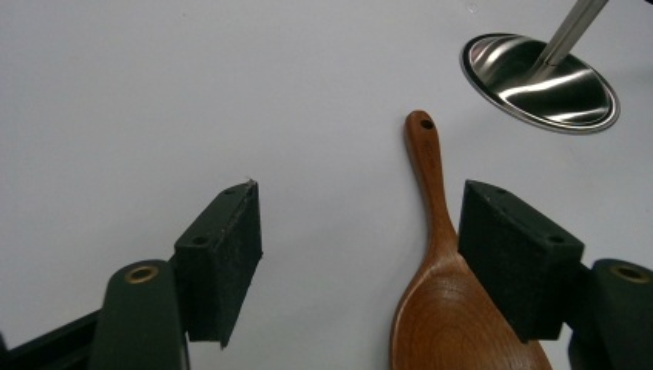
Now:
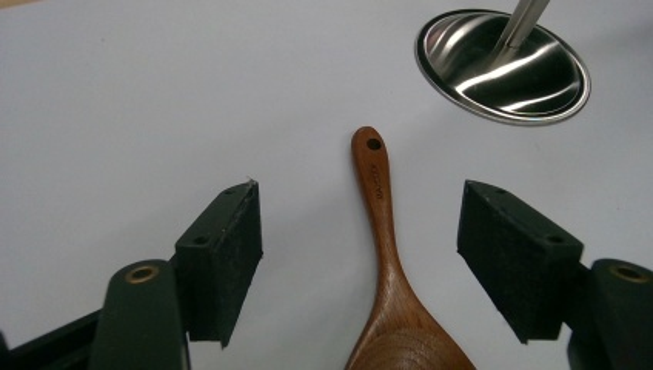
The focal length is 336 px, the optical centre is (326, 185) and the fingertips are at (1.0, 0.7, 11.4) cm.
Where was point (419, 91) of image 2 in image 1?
[464, 93]
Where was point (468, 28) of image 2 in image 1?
[511, 45]
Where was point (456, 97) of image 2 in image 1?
[499, 102]
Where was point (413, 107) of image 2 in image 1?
[458, 105]
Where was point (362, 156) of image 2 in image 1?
[416, 133]
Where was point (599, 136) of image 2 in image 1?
[629, 149]
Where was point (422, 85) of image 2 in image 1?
[467, 88]
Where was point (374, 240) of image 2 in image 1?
[425, 202]
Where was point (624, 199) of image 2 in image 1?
out of view
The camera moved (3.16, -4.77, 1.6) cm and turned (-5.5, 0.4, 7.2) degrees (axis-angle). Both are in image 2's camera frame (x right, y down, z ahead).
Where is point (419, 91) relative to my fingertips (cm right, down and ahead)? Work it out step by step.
In image 1: (464, 93)
Lens distortion: small
Corrected for the turn = (464, 93) rotated by (5.5, -0.4, -7.2) degrees = (451, 40)
Shift in y = 40 - 91 = -51 px
Pixels from centre = 40 - 185 = -145 px
Depth = (focal length × move down - pixels from centre × move ahead) / shift = (336 × (-4.77) - (-145) × 1.6) / (-51) = (-1602.72 - (-232)) / (-51) = -1370.72 / (-51) = 26.9 cm
Right of the camera = (x - centre x) × depth / focal length = (419 - 326) × 26.9 / 336 = 7.4 cm
Down from the camera = (y - centre y) × depth / focal length = (91 - 185) × 26.9 / 336 = -7.5 cm
Offset = (right, down, depth) - fingertips = (7.4, -7.5, 26.9) - (1.0, 0.7, 11.4) = (6.4, -8.2, 15.5) cm
If I closed now, would that point be between the fingertips? no
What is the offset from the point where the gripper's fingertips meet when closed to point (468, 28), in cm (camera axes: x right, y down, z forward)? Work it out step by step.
In image 1: (511, 45)
Lens distortion: small
Corrected for the turn = (511, 45) rotated by (5.5, -0.4, -7.2) degrees = (495, -17)
Shift in y = -17 - 28 = -45 px
Pixels from centre = -17 - 185 = -202 px
Depth = (focal length × move down - pixels from centre × move ahead) / shift = (336 × (-4.77) - (-202) × 1.6) / (-45) = (-1602.72 - (-323.2)) / (-45) = -1279.52 / (-45) = 28.4 cm
Right of the camera ≈ 12.2 cm
Down from the camera ≈ -13.4 cm
Offset = (right, down, depth) - fingertips = (12.2, -13.4, 28.4) - (1.0, 0.7, 11.4) = (11.2, -14.1, 17.0) cm
If I closed now, would that point be between the fingertips? no
